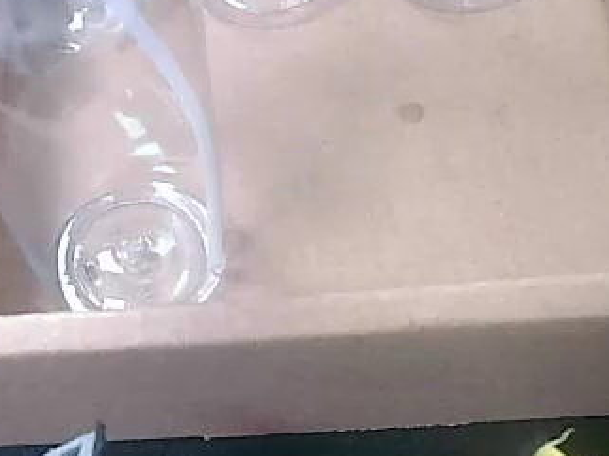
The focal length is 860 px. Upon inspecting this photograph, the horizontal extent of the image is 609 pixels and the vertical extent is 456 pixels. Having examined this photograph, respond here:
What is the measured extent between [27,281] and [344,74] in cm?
9.2

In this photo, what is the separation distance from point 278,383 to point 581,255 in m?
0.08

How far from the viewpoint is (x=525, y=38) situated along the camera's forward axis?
0.719 ft

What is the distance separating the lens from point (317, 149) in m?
0.21

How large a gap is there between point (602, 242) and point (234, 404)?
3.55 inches

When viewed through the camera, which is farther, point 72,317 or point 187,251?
point 187,251

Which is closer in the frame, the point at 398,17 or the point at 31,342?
the point at 31,342

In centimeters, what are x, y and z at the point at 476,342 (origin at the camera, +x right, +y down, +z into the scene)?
(2.6, 1.8, 13.5)

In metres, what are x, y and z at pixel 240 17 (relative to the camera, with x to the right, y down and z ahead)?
(-0.017, -0.053, 0.223)

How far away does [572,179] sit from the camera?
20.1 centimetres

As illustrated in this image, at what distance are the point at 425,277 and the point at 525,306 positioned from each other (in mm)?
60

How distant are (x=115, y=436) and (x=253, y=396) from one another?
0.04 meters

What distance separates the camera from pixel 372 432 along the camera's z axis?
0.562ft

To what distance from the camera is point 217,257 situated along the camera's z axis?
191 millimetres

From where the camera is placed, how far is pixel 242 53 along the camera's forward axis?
22.2 cm

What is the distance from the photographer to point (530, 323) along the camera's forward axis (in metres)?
0.13

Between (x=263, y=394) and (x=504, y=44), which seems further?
(x=504, y=44)

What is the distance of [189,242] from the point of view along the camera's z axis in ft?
0.62

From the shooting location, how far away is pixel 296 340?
0.420ft

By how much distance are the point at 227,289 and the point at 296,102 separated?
0.05 meters

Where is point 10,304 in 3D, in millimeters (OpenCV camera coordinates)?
(-66, 17, 185)
